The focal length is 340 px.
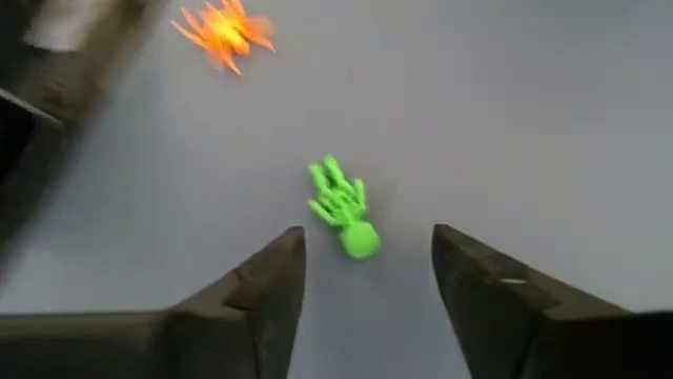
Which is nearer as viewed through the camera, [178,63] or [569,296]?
[569,296]

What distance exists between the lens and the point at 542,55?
0.145 metres

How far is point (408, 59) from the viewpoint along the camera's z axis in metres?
0.142

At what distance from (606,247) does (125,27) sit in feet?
0.677

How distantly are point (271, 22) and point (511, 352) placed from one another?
0.141 m

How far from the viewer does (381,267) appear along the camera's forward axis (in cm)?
12.3

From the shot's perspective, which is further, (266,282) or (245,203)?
(245,203)

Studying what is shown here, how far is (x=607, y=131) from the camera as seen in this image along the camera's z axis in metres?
0.138

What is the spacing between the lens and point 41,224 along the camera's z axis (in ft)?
0.400

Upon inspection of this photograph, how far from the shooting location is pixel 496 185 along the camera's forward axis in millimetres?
131

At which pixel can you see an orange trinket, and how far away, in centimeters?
[226,28], 13.8 centimeters

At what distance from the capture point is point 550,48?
0.146 meters

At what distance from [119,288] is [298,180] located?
0.073 meters

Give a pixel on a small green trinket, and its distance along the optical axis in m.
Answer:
(342,206), 0.120 m

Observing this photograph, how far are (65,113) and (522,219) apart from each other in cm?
17.3

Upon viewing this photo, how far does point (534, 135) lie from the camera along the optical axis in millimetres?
137

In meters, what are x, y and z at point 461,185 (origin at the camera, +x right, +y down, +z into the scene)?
(0.048, -0.001, 0.131)

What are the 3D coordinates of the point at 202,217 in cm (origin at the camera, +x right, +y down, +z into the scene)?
(-4.9, 1.1, 12.5)

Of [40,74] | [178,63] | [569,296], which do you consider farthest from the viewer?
[178,63]
